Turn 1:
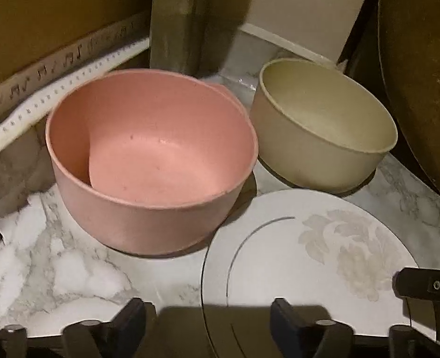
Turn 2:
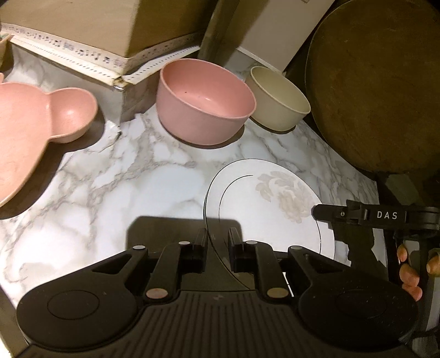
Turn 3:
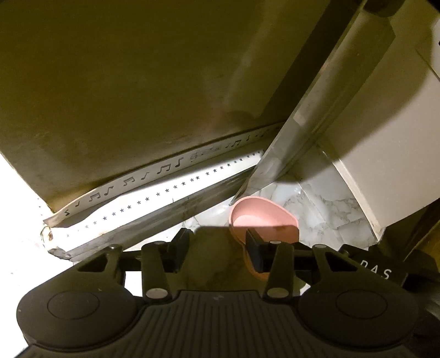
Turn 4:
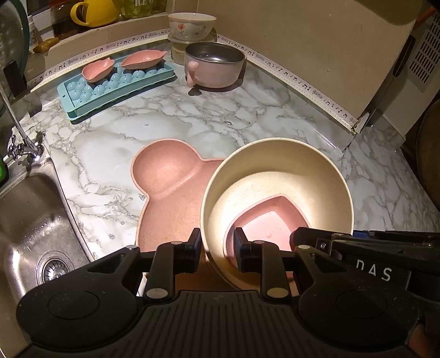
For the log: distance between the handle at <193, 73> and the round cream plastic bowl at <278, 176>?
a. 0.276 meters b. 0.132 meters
a
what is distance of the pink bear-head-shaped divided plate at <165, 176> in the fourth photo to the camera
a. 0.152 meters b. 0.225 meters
b
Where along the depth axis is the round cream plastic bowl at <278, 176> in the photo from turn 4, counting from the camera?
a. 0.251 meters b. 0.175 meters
b
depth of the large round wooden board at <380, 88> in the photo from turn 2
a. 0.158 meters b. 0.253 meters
b
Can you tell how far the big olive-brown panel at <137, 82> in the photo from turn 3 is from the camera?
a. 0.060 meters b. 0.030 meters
a
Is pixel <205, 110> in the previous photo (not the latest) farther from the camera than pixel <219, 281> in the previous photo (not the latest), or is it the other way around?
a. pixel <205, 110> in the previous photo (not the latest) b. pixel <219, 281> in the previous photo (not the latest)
b
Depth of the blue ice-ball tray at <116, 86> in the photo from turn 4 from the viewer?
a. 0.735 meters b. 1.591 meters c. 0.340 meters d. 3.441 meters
c
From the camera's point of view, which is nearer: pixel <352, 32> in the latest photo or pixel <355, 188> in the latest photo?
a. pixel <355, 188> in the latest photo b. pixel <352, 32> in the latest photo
b
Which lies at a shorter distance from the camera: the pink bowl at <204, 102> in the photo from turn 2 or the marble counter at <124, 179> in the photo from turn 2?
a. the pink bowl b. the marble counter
b
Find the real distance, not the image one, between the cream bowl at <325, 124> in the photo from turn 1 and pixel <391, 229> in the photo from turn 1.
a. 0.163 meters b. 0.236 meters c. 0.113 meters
c
